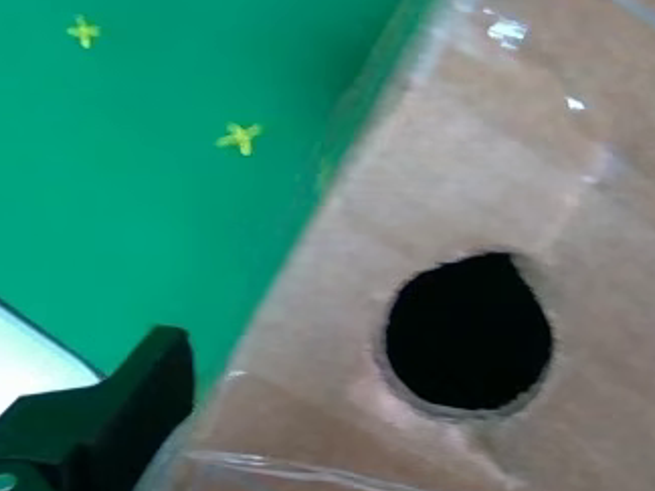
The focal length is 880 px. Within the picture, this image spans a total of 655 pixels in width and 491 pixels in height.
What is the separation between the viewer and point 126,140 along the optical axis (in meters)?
0.35

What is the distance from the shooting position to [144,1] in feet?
1.08

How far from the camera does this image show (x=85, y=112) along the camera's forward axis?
35.0 centimetres

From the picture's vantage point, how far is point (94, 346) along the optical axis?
393 mm

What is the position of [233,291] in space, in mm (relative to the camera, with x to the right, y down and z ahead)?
(-40, 20, 370)

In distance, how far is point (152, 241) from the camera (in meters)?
0.37

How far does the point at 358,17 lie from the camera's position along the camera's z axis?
1.051ft

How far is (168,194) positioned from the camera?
35.8cm

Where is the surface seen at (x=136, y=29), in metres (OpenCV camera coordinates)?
(-0.072, -0.080, 0.334)

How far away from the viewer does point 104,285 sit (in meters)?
0.38

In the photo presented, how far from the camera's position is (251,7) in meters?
0.33
